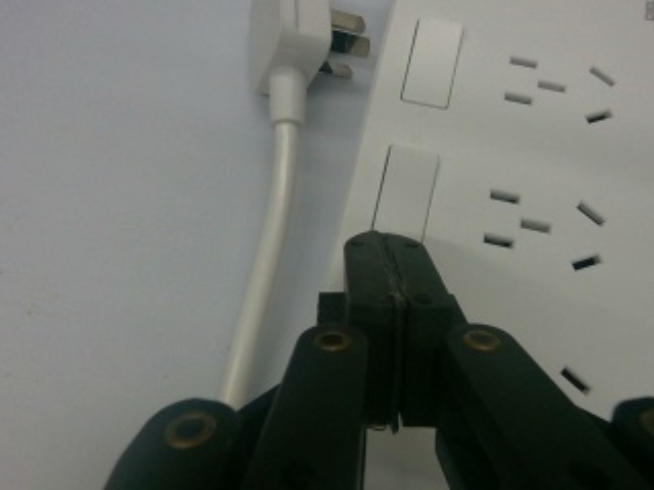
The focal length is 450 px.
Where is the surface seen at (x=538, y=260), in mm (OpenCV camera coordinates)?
(55, 4, 114)

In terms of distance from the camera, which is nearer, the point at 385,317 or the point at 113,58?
the point at 385,317

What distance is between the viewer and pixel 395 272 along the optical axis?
0.08 m

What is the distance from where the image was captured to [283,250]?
0.427 ft

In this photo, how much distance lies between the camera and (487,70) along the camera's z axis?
0.13 metres

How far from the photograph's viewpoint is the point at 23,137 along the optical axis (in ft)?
0.52

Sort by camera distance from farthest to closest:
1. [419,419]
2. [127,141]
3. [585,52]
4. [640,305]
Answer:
[127,141] > [585,52] > [640,305] > [419,419]

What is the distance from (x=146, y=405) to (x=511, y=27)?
6.28 inches

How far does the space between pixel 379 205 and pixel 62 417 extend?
111 mm

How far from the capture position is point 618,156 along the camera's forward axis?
0.400 ft

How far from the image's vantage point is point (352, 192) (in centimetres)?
12.1

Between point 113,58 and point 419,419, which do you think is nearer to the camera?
point 419,419

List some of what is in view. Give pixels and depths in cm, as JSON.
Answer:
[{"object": "white power strip", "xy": [540, 174], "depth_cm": 12.1}, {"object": "plug", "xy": [303, 39], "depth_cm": 12.7}, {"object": "rocker switch", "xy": [405, 190], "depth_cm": 12.0}]

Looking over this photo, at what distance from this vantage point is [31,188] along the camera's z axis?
0.503 feet

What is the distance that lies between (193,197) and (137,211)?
0.02m

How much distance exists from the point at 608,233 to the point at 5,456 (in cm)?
18.0

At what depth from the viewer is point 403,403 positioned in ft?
0.24

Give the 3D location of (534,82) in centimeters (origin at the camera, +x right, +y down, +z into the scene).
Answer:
(6.1, -4.8, 12.9)
